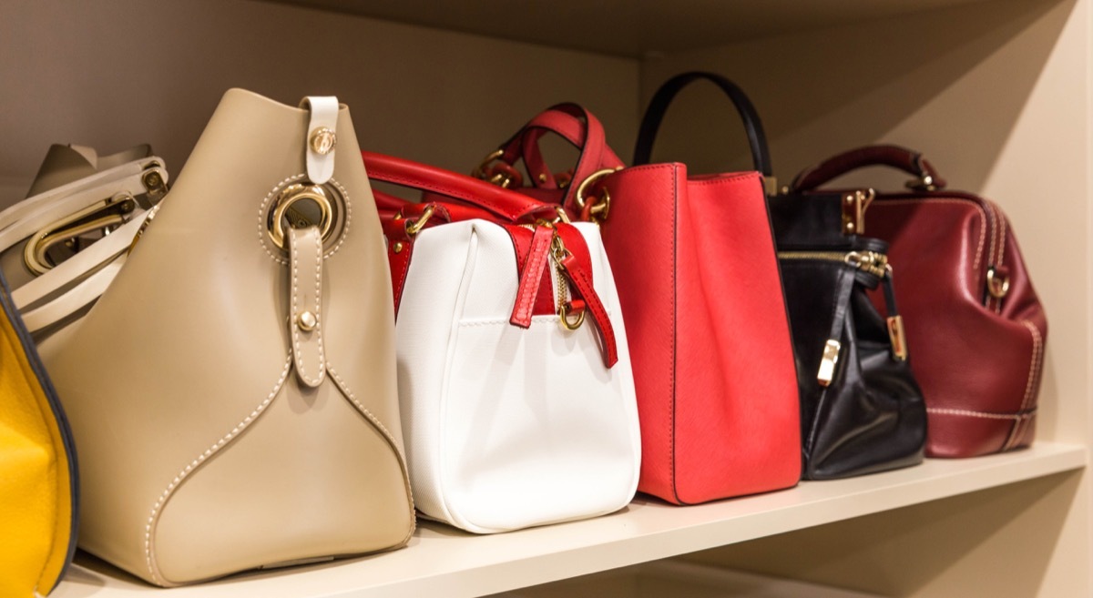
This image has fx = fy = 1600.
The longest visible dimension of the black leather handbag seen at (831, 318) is 32 cm.
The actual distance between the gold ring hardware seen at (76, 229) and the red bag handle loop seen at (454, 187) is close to 24 cm.
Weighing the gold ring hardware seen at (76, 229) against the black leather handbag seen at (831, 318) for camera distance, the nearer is the gold ring hardware.
